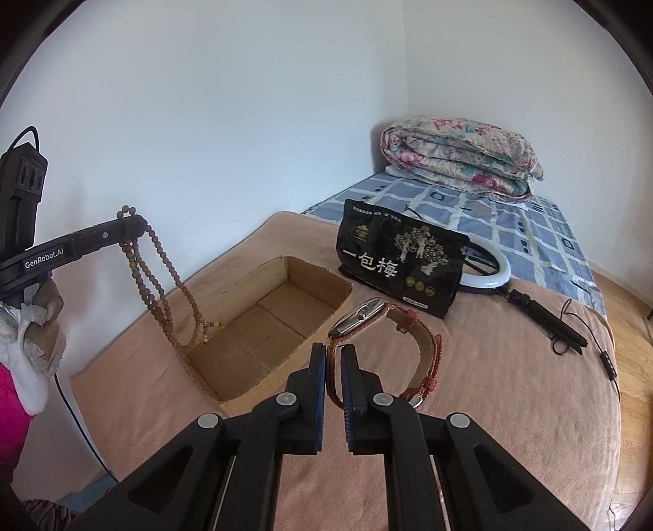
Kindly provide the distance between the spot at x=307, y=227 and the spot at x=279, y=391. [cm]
45.2cm
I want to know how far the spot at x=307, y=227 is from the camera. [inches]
25.9in
